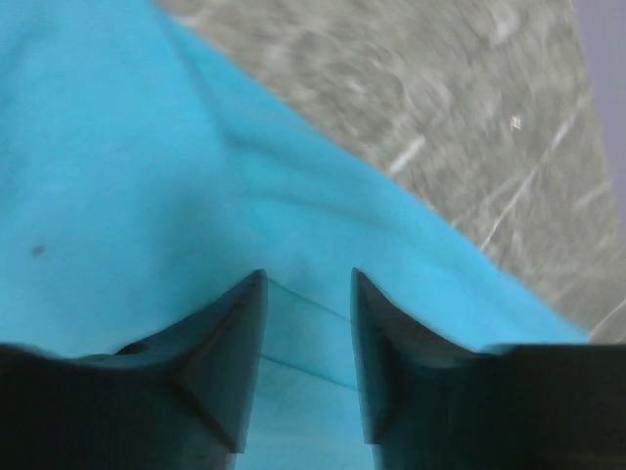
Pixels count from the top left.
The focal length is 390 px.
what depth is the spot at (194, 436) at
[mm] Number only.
71

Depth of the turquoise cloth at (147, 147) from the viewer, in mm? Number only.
152

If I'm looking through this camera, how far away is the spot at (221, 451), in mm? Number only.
88

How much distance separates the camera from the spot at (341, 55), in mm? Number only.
195

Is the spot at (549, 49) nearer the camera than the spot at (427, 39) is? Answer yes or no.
No

